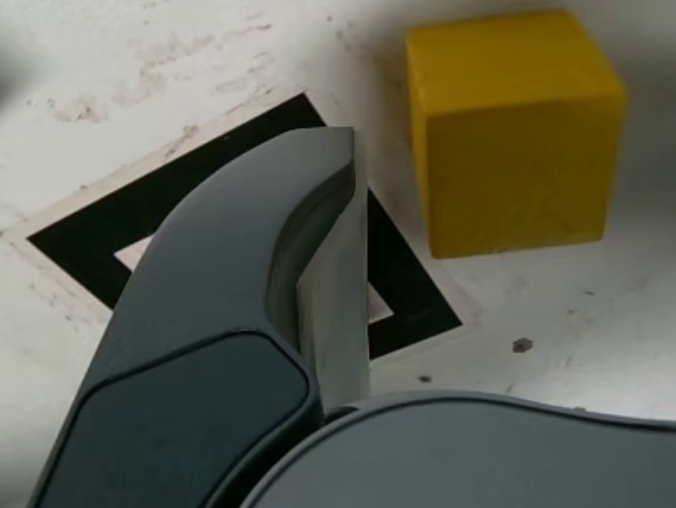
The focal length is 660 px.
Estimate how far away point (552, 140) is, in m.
0.132
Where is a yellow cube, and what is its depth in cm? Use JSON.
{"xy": [518, 98], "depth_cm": 12.8}
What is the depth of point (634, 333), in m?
0.233
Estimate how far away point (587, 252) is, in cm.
20.6
